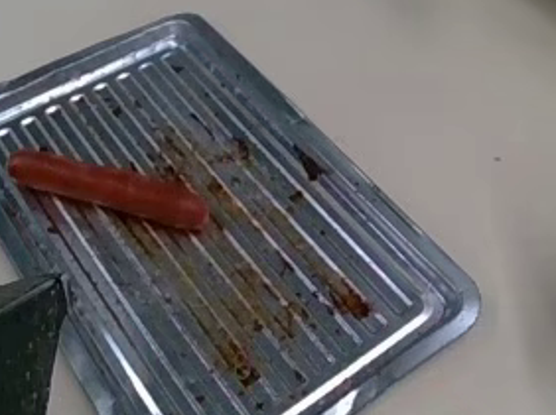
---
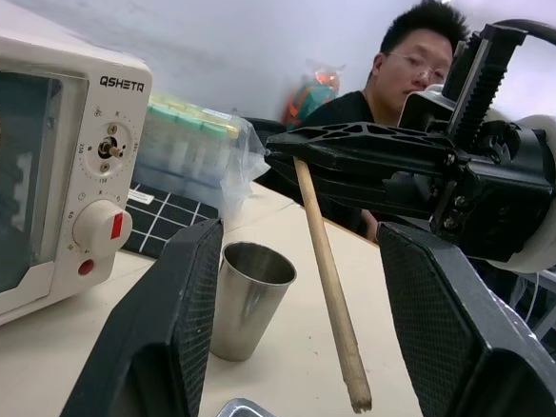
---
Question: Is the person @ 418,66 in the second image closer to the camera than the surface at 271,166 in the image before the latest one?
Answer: No

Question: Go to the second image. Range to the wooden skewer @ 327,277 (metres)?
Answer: Approximately 0.099m

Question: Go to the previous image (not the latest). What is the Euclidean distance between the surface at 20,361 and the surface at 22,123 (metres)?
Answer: Approximately 0.296m

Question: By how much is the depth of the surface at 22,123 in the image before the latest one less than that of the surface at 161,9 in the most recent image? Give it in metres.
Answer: 0.334m

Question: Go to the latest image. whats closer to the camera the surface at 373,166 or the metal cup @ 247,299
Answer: The surface at 373,166

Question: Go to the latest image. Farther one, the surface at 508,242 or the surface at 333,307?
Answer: The surface at 508,242

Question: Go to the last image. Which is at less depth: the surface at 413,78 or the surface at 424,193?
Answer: The surface at 424,193

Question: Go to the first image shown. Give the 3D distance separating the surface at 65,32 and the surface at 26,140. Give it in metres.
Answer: Approximately 0.087m

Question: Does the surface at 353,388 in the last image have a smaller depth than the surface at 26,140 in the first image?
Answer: Yes

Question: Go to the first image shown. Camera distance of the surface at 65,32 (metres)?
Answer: Approximately 0.418m

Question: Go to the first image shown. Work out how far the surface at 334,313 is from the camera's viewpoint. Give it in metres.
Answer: Approximately 0.303m

